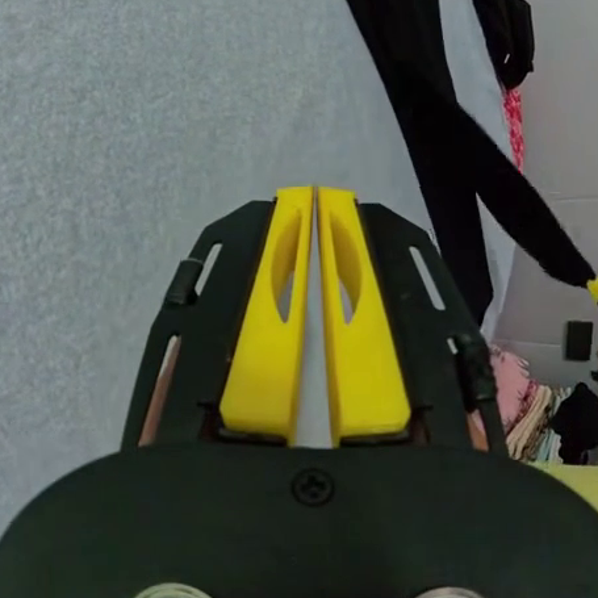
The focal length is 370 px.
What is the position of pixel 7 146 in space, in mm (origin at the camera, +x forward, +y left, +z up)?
(140, 148, 65)

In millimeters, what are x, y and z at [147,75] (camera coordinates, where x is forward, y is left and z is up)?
(180, 93, 127)

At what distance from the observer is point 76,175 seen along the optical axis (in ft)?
0.556

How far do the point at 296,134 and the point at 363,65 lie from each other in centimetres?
13.2

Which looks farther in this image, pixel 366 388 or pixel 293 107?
pixel 293 107

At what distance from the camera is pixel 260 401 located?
0.071 metres

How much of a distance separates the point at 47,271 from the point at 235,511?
0.573 feet

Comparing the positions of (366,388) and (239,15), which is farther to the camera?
(239,15)

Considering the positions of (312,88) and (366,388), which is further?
(312,88)

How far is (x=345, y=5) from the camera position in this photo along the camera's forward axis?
11.09 inches

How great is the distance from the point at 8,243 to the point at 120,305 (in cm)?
7.2

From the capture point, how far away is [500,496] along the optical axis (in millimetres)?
52

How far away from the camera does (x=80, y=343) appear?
0.191 meters

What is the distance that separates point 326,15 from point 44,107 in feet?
0.857

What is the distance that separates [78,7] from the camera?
0.139 meters

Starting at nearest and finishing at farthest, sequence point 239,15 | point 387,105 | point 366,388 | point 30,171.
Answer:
point 366,388, point 30,171, point 239,15, point 387,105

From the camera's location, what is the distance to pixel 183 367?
0.247ft

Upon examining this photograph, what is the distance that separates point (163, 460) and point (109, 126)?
18.7 centimetres

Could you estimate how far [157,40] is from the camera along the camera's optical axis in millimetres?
177

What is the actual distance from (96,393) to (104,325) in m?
0.042

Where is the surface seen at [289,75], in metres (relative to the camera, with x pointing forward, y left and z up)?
(0.254, 0.009, 0.175)

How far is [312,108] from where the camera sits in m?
0.279

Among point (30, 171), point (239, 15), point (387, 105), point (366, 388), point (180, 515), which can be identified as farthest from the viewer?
point (387, 105)
